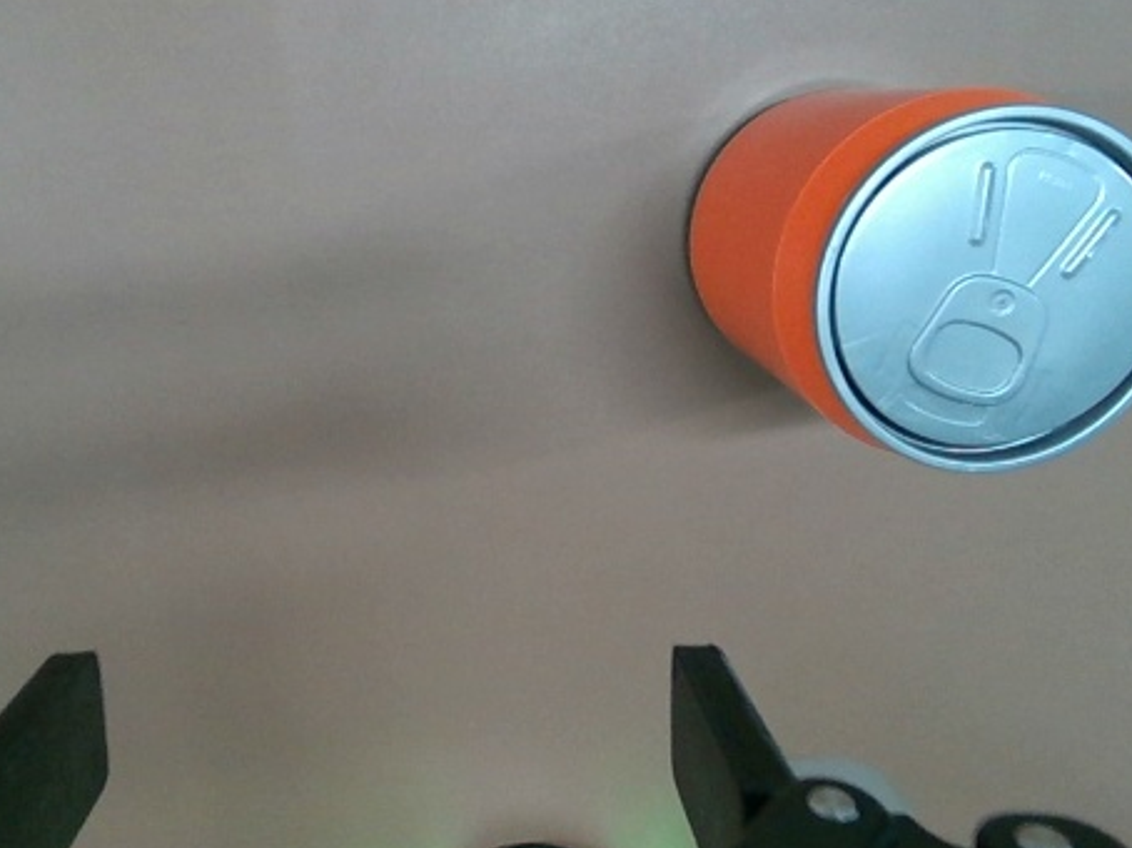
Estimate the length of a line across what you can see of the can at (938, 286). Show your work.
Actual span: about 17.0 cm
Opposite edges: (938, 91), (938, 465)
Span in the image = 465 - 91 = 374 px
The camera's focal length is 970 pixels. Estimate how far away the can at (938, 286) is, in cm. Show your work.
Depth = focal length * actual span / span in the image = 970 * 17.0 / 374 = 44.1 cm
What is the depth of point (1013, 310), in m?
0.42
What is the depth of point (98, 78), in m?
0.60
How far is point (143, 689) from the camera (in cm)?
69.9
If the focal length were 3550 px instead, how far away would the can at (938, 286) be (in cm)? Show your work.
Depth = focal length * actual span / span in the image = 3550 * 17.0 / 374 = 161.4 cm
